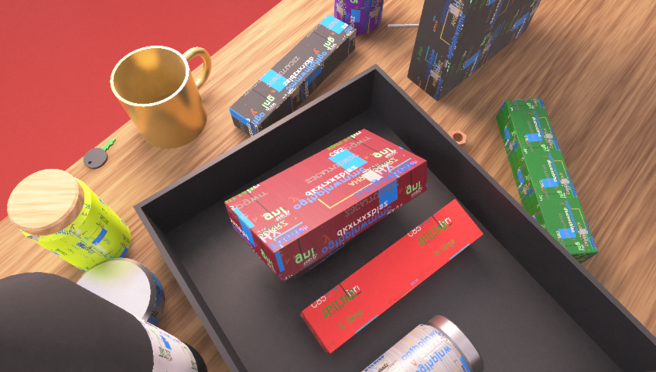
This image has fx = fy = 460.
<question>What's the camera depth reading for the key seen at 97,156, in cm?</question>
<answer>Approximately 54.6 cm.</answer>
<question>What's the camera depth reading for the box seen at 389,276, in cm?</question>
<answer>Approximately 43.7 cm.</answer>
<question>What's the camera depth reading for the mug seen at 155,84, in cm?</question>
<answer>Approximately 56.6 cm.</answer>
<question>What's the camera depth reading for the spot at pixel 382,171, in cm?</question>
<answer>Approximately 43.2 cm.</answer>
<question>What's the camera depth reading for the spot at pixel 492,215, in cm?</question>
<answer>Approximately 47.9 cm.</answer>
